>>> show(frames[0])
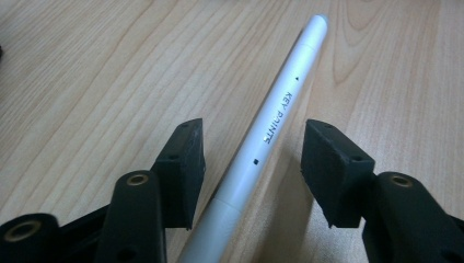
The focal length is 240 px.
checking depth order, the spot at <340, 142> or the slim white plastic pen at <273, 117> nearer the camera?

the spot at <340, 142>

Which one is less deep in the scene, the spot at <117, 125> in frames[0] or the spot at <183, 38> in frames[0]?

the spot at <117, 125> in frames[0]

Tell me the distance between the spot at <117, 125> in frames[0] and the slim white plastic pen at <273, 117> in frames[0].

~7.7 cm

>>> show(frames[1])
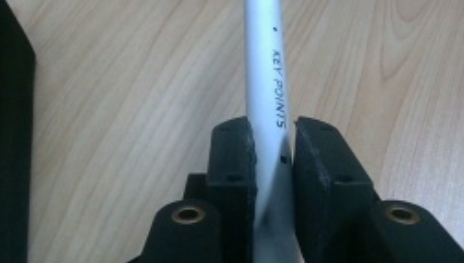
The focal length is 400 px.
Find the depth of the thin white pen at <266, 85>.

~11.9 cm

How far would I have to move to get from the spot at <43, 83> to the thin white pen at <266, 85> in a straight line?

~14.9 cm

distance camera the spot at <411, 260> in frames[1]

~6.1 cm

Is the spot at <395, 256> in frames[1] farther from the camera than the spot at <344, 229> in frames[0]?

no

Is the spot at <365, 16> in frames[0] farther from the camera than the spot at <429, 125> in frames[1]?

no

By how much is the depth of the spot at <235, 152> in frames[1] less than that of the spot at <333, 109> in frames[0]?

3.2 cm

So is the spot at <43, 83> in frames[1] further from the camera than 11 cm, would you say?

yes

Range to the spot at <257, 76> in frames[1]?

~12.2 cm

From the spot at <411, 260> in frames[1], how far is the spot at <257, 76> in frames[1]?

~7.4 cm

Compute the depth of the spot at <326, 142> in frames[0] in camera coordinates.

~7.7 cm

